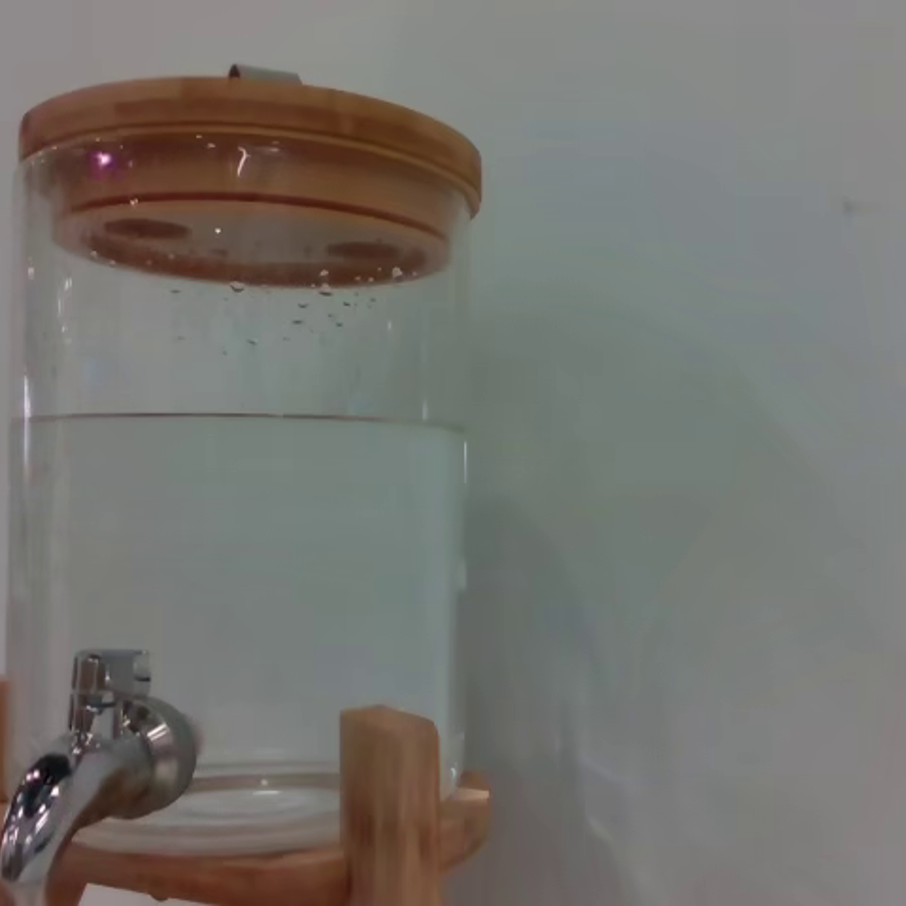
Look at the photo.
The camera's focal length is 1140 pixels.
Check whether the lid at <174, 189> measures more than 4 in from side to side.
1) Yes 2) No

2) No

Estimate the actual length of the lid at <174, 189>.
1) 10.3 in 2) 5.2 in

2) 5.2 in

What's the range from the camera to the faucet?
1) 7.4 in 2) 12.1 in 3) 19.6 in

2) 12.1 in

